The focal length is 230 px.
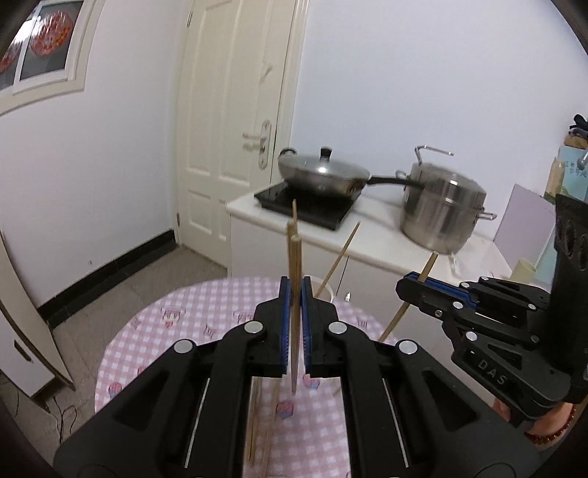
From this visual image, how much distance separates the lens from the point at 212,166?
1.302m

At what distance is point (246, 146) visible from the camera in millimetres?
1145

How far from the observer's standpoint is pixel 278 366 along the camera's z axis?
0.066m

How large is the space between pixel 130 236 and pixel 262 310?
1737 mm

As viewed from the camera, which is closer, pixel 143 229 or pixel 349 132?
pixel 349 132

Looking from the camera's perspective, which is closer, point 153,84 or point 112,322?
point 112,322

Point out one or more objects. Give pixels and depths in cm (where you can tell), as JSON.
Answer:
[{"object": "pink checked table", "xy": [166, 330], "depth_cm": 33.9}, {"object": "single chopstick", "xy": [294, 313]}]

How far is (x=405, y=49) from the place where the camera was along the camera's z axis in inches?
25.57

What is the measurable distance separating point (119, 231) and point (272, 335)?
1693 millimetres

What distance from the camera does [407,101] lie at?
74.8cm

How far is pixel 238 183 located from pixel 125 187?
82.4 centimetres

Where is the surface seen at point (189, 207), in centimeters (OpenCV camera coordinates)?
(-77.9, -14.5, 153.4)

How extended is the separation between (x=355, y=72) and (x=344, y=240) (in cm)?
72.6

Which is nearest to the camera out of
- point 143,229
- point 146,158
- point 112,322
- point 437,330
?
point 437,330

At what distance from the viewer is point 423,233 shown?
1.988ft

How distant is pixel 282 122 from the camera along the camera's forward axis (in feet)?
3.302

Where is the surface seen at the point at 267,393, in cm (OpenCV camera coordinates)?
(-4.4, 25.3, 27.6)

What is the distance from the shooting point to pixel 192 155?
1.343 metres
